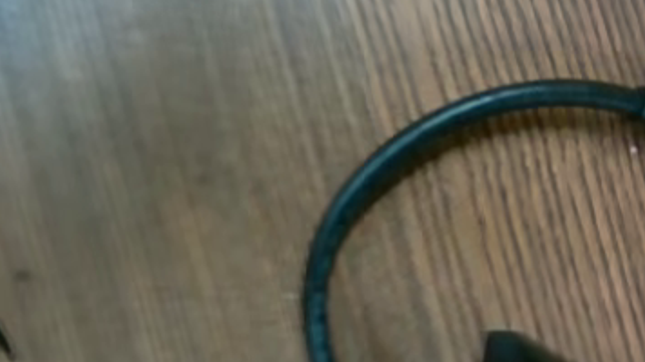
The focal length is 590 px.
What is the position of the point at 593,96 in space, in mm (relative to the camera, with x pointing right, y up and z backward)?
(54, 17, -125)

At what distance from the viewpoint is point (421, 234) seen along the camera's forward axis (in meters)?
0.133

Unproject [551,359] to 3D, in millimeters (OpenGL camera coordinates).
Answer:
(31, -24, -87)

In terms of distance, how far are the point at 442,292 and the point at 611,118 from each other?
51 millimetres

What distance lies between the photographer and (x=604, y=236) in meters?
0.134

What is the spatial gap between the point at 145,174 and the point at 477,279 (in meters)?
0.076

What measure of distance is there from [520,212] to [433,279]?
0.023 m

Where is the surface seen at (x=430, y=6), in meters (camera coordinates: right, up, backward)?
(0.023, 0.038, -0.130)

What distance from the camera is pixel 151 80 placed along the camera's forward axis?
0.129 meters

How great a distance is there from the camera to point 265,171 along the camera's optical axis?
0.429 feet

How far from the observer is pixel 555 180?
0.133 meters

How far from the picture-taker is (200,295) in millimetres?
132

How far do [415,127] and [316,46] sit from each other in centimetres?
2.8

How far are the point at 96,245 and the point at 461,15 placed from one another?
0.096 meters

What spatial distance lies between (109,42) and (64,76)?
0.53 inches

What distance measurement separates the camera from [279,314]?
13.3 centimetres

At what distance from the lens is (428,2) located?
0.130 m

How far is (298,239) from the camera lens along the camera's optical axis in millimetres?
132
